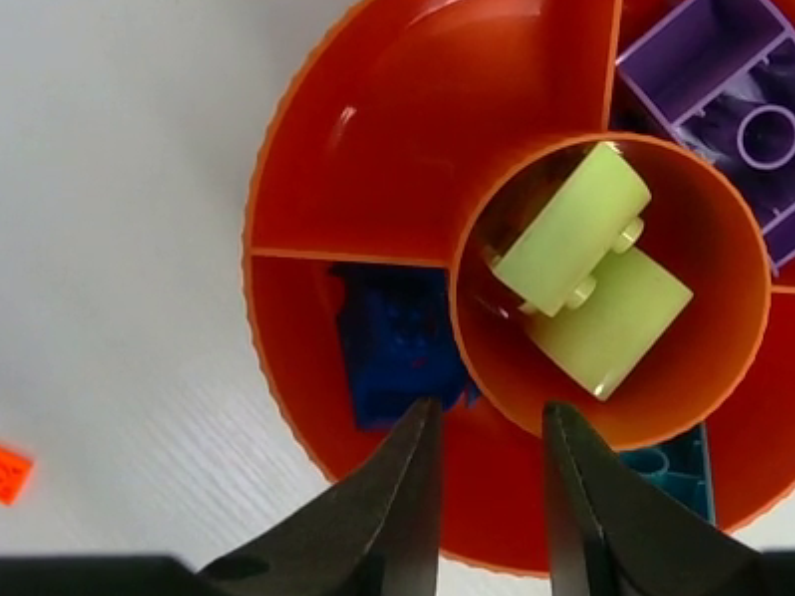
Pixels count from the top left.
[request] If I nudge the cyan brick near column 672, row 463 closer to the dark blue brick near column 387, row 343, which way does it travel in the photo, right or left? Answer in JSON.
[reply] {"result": "left"}
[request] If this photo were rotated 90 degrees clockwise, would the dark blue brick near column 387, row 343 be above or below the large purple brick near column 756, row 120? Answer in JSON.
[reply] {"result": "above"}
